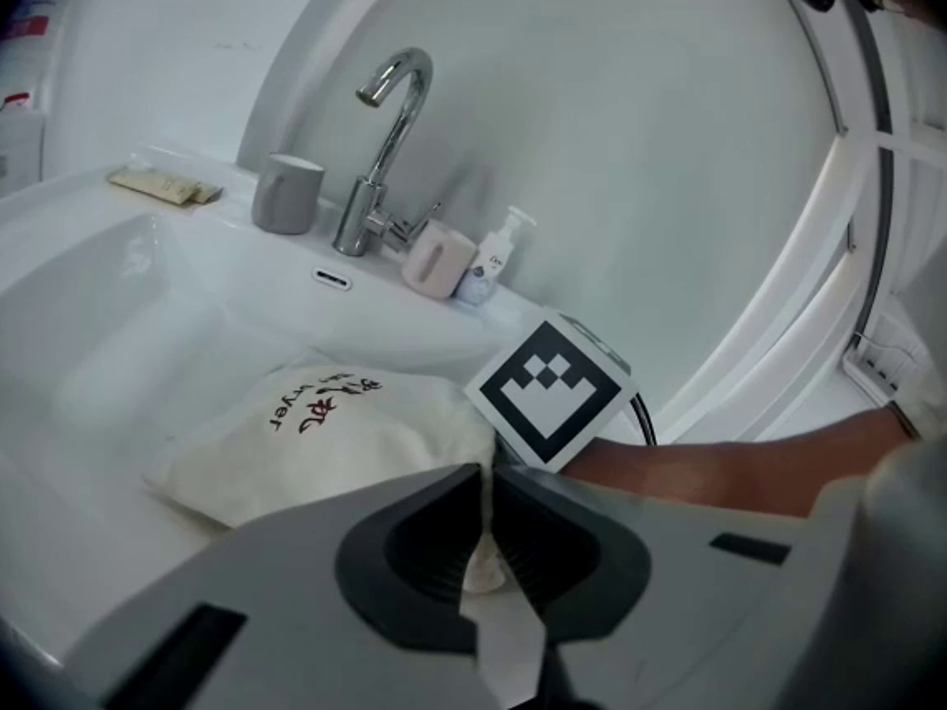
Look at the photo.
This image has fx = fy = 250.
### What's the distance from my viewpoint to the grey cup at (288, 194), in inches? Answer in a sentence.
Along the camera's viewing axis, the grey cup at (288, 194) is 9.3 in out.

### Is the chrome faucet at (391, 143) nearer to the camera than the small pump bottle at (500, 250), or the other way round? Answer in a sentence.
Between the chrome faucet at (391, 143) and the small pump bottle at (500, 250), the nearer to the camera turns out to be the chrome faucet.

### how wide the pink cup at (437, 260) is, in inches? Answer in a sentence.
The width of the pink cup at (437, 260) is 3.2 in.

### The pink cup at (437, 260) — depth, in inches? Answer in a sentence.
The z-distance from the camera to the pink cup at (437, 260) is 12.6 in.

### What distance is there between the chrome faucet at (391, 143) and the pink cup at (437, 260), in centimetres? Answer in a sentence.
Between the chrome faucet at (391, 143) and the pink cup at (437, 260), the distance is 16.6 cm.

